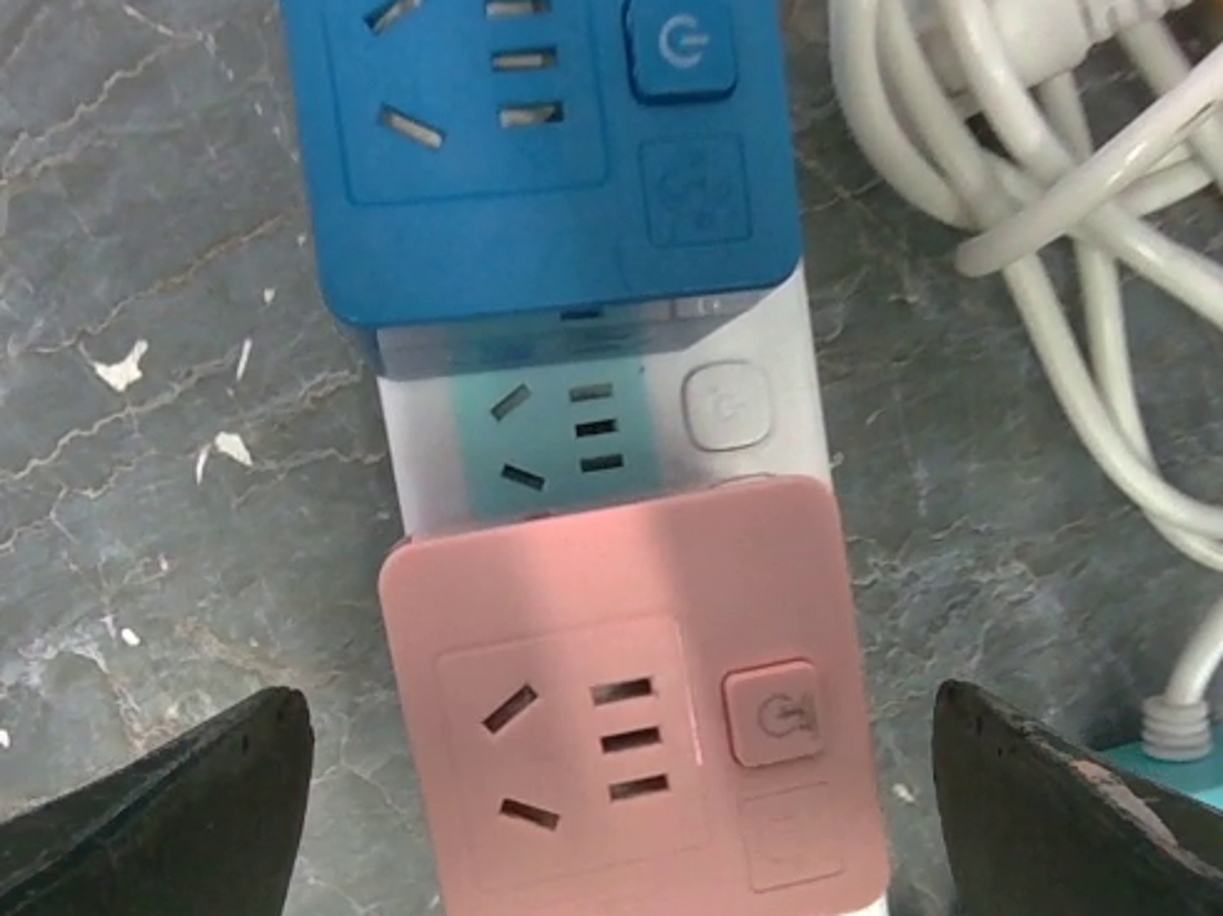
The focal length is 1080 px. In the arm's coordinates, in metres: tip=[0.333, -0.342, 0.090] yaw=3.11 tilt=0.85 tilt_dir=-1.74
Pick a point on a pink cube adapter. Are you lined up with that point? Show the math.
Pink cube adapter: at (617, 839)
Where the gripper would land if lowered vertically: (617, 714)
Error right in the picture ≈ -0.002 m
Error up in the picture ≈ -0.014 m
Picture right, in the arm's axes = (cos(yaw), sin(yaw)) = (cos(3.11), sin(3.11)) = (-1.000, 0.032)
Picture up, in the arm's axes = (-sin(yaw), cos(yaw)) = (-0.032, -1.000)
Move = error right * picture right + error up * picture up = -0.002 * (-1.000, 0.032) + (-0.014) * (-0.032, -1.000) = (0.002, 0.014) m
New position = tip + move = (0.333, -0.342) + (0.002, 0.014) = (0.335, -0.328) m
Distance to move = sqrt(0.002^2 + 0.014^2) = 0.014 m
Lined up (within 0.02 m)? 0.014 < 0.02, so yes
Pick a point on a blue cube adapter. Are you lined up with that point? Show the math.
Blue cube adapter: at (530, 128)
Where the gripper would land if lowered vertically: (617, 714)
Error right in the picture ≈ -0.012 m
Error up in the picture ≈ 0.073 m
Picture right, in the arm's axes = (cos(yaw), sin(yaw)) = (cos(3.11), sin(3.11)) = (-1.000, 0.032)
Picture up, in the arm's axes = (-sin(yaw), cos(yaw)) = (-0.032, -1.000)
Move = error right * picture right + error up * picture up = -0.012 * (-1.000, 0.032) + 0.073 * (-0.032, -1.000) = (0.010, -0.073) m
New position = tip + move = (0.333, -0.342) + (0.010, -0.073) = (0.343, -0.415) m
Distance to move = sqrt(0.010^2 + (-0.073)^2) = 0.074 m
Lined up (within 0.02 m)? 0.074 >= 0.02, so no
